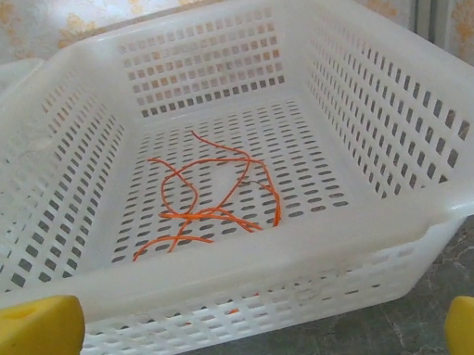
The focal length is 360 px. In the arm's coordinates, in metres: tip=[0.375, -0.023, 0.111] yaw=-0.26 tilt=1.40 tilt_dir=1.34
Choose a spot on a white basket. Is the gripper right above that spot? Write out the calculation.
White basket: at (359, 115)
Going straight down, the gripper lands: below the image
Error right in the image ≈ 0.059 m
Error up in the image ≈ 0.177 m
Image right, in the arm's axes = (cos(yaw), sin(yaw)) = (cos(-0.26), sin(-0.26)) = (0.966, -0.257)
Image up, in the arm's axes = (-sin(yaw), cos(yaw)) = (0.257, 0.966)
Move = error right × image right + error up × image up = 0.059 × (0.966, -0.257) + 0.177 × (0.257, 0.966) = (0.102, 0.156) m
Target = tip + move = (0.375, -0.023) + (0.102, 0.156) = (0.477, 0.133) m
Length of the move = √(0.102² + 0.156²) = 0.186 m
Lined up (within 0.02 m)? 0.186 ≥ 0.02, so no
